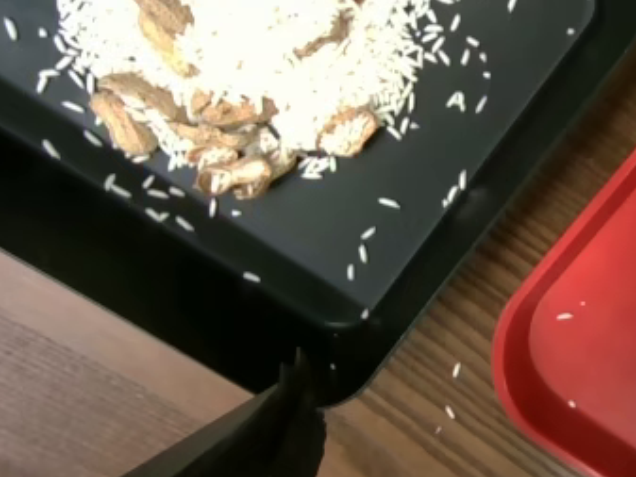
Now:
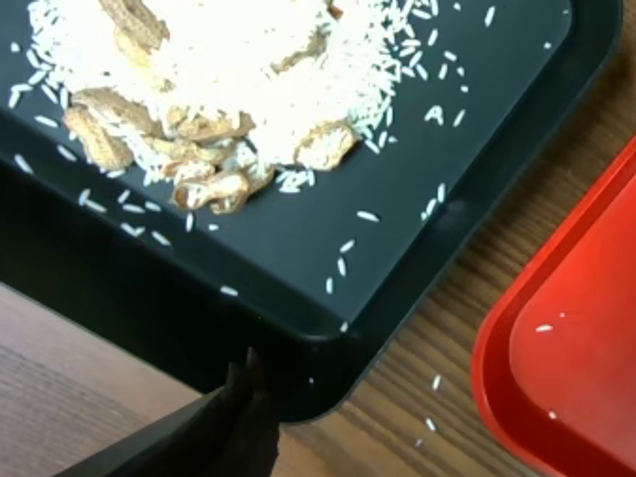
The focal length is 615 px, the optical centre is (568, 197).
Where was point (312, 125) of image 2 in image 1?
[334, 111]
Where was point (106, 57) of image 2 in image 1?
[131, 42]
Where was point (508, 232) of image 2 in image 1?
[529, 221]
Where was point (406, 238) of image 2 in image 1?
[427, 226]
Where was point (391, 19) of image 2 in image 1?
[413, 4]
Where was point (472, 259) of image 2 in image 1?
[493, 246]
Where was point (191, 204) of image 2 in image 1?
[214, 190]
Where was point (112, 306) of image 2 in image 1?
[137, 290]
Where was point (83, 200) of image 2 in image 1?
[109, 185]
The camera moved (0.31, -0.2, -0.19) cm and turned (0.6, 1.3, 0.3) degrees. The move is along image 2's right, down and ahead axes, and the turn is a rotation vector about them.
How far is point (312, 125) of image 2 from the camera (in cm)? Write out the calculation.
Match in image 1: (334, 111)
Lens distortion: small
Without the rotation = (334, 111) rotated by (-0.6, -1.3, -0.3) degrees = (318, 118)
Shift in y = 118 − 125 = -7 px, too small to triangulate
Depth by eye ≈ 20.8 cm
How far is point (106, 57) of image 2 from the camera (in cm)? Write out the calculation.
Match in image 1: (131, 42)
Lens distortion: too large to triangulate
Depth by eye ≈ 19.7 cm
